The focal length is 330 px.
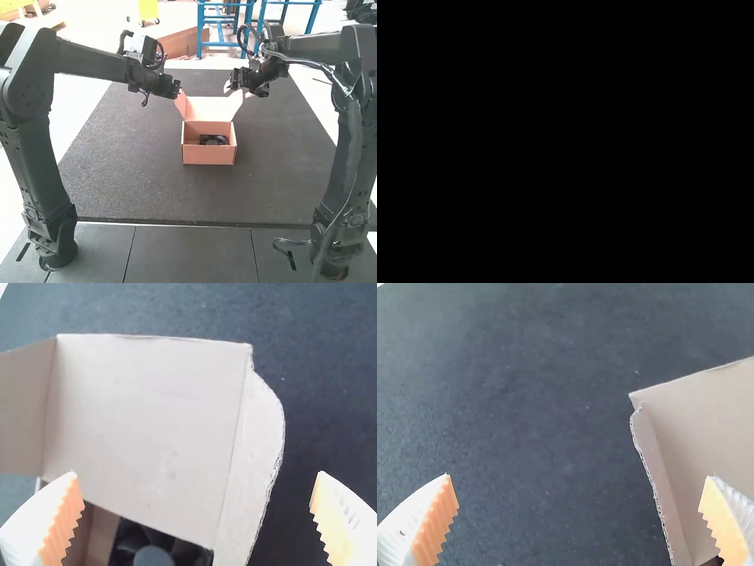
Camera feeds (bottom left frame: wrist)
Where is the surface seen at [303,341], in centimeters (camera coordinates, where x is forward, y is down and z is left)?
(28.8, -8.7, -10.7)

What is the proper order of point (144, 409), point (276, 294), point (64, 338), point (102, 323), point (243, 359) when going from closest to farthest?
point (243, 359) → point (144, 409) → point (64, 338) → point (276, 294) → point (102, 323)

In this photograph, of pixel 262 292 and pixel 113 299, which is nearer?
pixel 262 292

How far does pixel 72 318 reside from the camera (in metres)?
0.40

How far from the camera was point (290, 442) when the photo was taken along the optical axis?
276mm

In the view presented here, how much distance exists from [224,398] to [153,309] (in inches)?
8.86

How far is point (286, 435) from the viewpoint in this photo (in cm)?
27.9

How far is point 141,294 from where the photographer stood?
36.9 cm

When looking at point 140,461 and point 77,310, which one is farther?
point 77,310

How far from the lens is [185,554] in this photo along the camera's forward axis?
0.860 feet

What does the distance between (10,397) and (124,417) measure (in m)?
0.09

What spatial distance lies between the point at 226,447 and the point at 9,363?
16.6 centimetres

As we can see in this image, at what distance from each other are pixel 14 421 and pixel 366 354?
0.32 meters

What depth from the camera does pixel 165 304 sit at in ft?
1.16

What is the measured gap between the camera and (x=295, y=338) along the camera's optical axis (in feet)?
0.96

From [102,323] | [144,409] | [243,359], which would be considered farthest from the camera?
[102,323]

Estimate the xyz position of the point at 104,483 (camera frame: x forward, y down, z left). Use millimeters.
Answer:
(220, 37, 62)

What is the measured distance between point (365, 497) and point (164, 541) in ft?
0.60

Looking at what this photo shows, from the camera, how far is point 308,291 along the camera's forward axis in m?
0.29

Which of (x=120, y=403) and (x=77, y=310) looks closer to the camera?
(x=120, y=403)

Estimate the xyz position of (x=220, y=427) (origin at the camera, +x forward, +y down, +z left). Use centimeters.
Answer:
(18.3, -0.2, -1.5)

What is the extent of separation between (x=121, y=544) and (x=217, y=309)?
0.26 metres

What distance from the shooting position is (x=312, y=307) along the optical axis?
0.29 m
